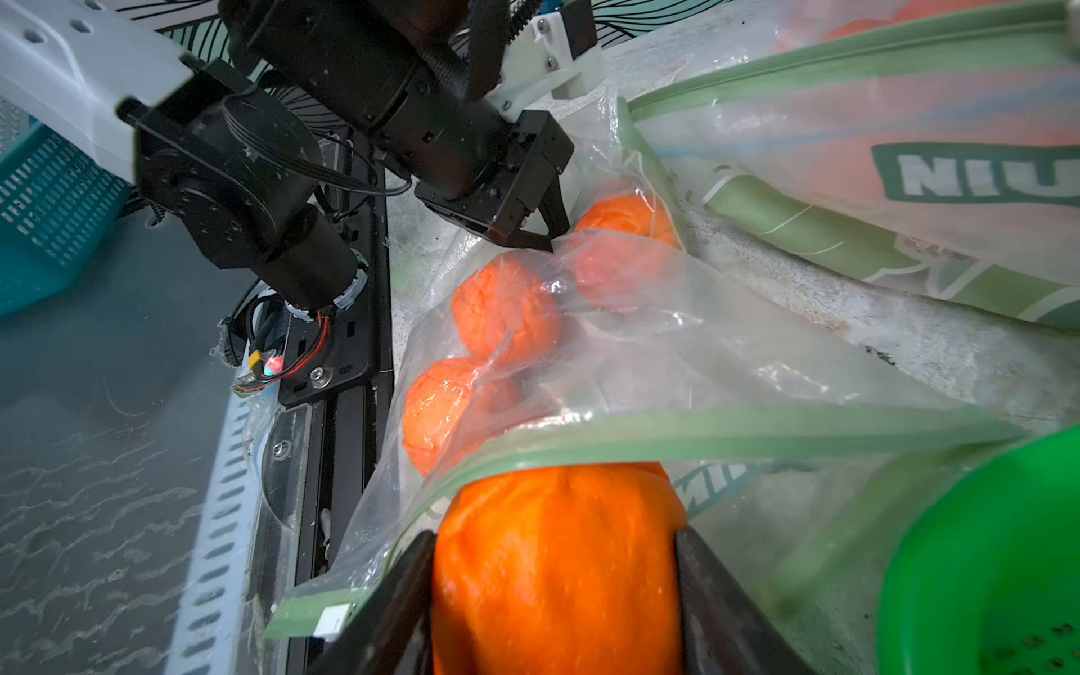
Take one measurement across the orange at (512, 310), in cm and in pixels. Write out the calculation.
Actual size: about 5.2 cm
Edges: (464, 345), (544, 288)
Apparent size = sqrt((544 - 464)^2 + (345 - 288)^2) = 98 px
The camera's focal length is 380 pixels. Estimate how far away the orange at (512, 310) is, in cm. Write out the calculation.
Depth = focal length * actual size / apparent size = 380 * 5.2 / 98 = 20.2 cm
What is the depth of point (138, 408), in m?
0.301
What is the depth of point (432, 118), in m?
0.183
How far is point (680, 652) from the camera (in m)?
0.067
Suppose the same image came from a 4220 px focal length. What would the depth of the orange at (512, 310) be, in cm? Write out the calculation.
Depth = focal length * actual size / apparent size = 4220 * 5.2 / 98 = 223.9 cm
